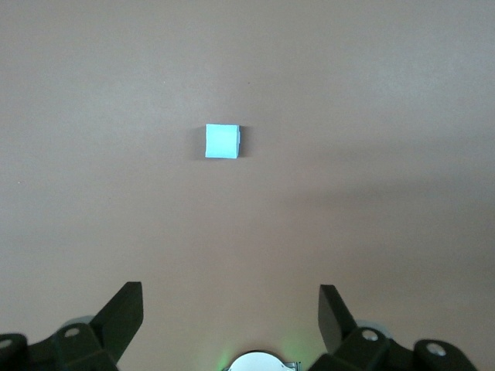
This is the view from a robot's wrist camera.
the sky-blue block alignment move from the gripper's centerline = 4.1 centimetres to the left / 12.6 centimetres up
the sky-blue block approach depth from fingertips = 40.1 centimetres
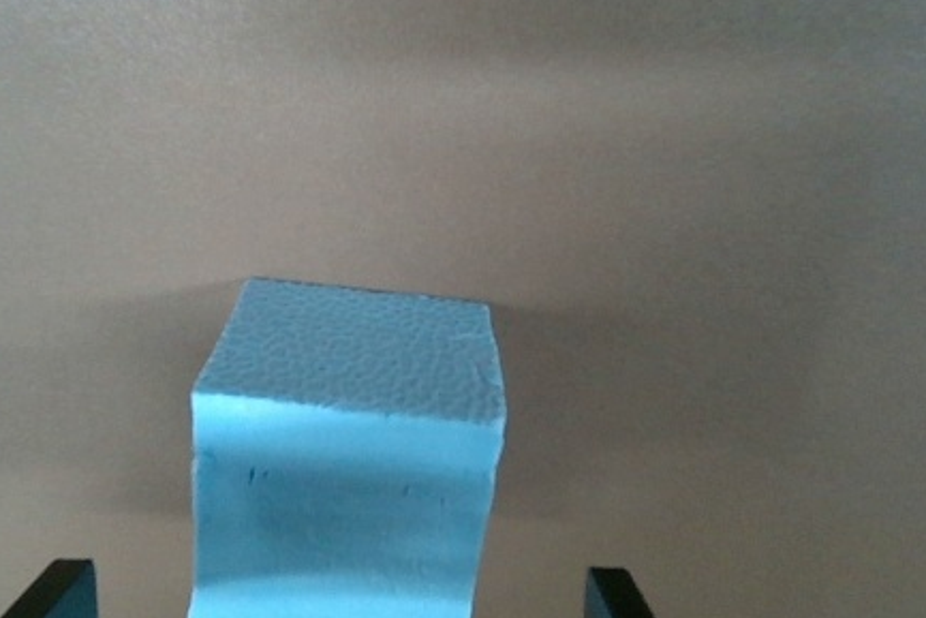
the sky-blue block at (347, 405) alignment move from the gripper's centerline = 0.2 centimetres to the right / 4.6 centimetres up
